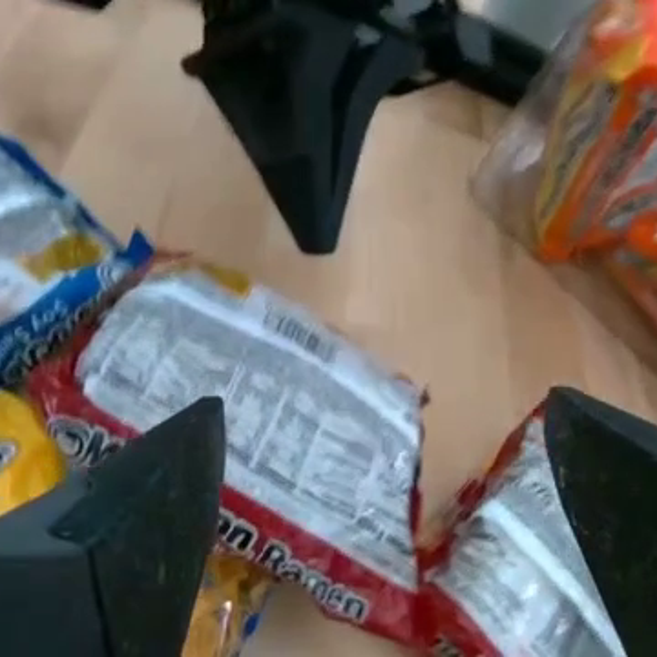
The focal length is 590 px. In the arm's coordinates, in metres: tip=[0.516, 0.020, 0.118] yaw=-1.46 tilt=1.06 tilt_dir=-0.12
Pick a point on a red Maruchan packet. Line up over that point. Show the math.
Red Maruchan packet: pixel (198, 336)
Spot straight below the gripper: (263, 544)
Error right in the picture: about -0.027 m
Error up in the picture: about 0.059 m
Picture right, in the arm's axes = (cos(yaw), sin(yaw)) = (cos(-1.46), sin(-1.46)) = (0.111, -0.994)
Picture up, in the arm's axes = (-sin(yaw), cos(yaw)) = (0.994, 0.111)
Move = error right * picture right + error up * picture up = -0.027 * (0.111, -0.994) + 0.059 * (0.994, 0.111) = (0.056, 0.033) m
Goal = tip + move = (0.516, 0.020) + (0.056, 0.033) = (0.572, 0.053) m
Distance to move = sqrt(0.056^2 + 0.033^2) = 0.065 m
Lined up already (within 0.02 m)? 0.065 >= 0.02, so no
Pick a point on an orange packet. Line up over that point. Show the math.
Orange packet: pixel (606, 119)
Spot straight below the gripper: (263, 544)
Error right in the picture: about 0.159 m
Error up in the picture: about 0.224 m
Picture right, in the arm's axes = (cos(yaw), sin(yaw)) = (cos(-1.46), sin(-1.46)) = (0.111, -0.994)
Picture up, in the arm's axes = (-sin(yaw), cos(yaw)) = (0.994, 0.111)
Move = error right * picture right + error up * picture up = 0.159 * (0.111, -0.994) + 0.224 * (0.994, 0.111) = (0.240, -0.133) m
Goal = tip + move = (0.516, 0.020) + (0.240, -0.133) = (0.756, -0.113) m
Distance to move = sqrt(0.240^2 + (-0.133)^2) = 0.274 m
Lined up already (within 0.02 m)? 0.274 >= 0.02, so no
